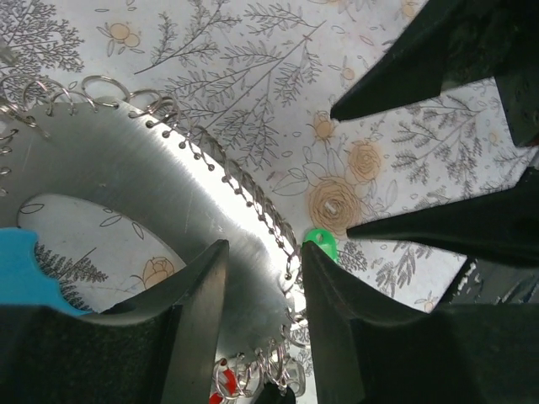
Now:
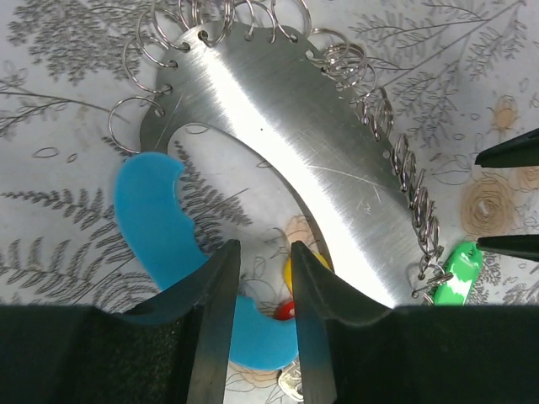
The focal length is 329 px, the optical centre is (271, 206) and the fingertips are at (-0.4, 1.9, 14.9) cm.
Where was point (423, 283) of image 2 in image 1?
[292, 282]
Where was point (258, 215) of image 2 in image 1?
[112, 268]
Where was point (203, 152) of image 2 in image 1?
[47, 224]
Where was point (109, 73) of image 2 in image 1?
out of view
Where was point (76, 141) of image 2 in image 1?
out of view
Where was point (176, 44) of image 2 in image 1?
[6, 132]
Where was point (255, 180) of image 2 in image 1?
[102, 238]
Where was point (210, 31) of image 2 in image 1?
[36, 115]
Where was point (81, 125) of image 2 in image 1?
out of view
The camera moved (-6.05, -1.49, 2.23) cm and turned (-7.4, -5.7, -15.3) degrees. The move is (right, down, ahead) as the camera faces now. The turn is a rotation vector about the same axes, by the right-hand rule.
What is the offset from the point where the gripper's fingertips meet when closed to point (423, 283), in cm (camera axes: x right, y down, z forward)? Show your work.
In image 1: (292, 282)
Lens distortion: small
With the camera's turn undone = (292, 282) rotated by (7.4, 5.7, 15.3) degrees = (309, 246)
Shift in x = 309 - 423 = -114 px
Pixels from centre = 309 - 271 = 38 px
Depth = (focal length * move right - pixels from centre * move ahead) / shift = (329 * (-6.05) - 38 * 2.23) / (-114) = (-1990.45 - 84.74) / (-114) = -2075.19 / (-114) = 18.2 cm
Right of the camera = (x - centre x) * depth / focal length = (423 - 271) * 18.2 / 329 = 8.4 cm
Down from the camera = (y - centre y) * depth / focal length = (283 - 206) * 18.2 / 329 = 4.3 cm
Offset = (right, down, depth) - fingertips = (8.4, 4.3, 18.2) - (-0.4, 1.9, 14.9) = (8.8, 2.4, 3.3) cm
Between the fingers? no
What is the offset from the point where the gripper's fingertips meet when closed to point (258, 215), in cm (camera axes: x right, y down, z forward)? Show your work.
In image 1: (112, 268)
Lens distortion: small
With the camera's turn undone = (112, 268) rotated by (7.4, 5.7, 15.3) degrees = (147, 186)
Shift in x = 147 - 258 = -111 px
Pixels from centre = 147 - 271 = -124 px
Depth = (focal length * move right - pixels from centre * move ahead) / shift = (329 * (-6.05) - (-124) * 2.23) / (-111) = (-1990.45 - (-276.52)) / (-111) = -1713.93 / (-111) = 15.4 cm
Right of the camera = (x - centre x) * depth / focal length = (258 - 271) * 15.4 / 329 = -0.6 cm
Down from the camera = (y - centre y) * depth / focal length = (215 - 206) * 15.4 / 329 = 0.4 cm
Offset = (right, down, depth) - fingertips = (-0.6, 0.4, 15.4) - (-0.4, 1.9, 14.9) = (-0.2, -1.5, 0.5) cm
Between the fingers? maybe
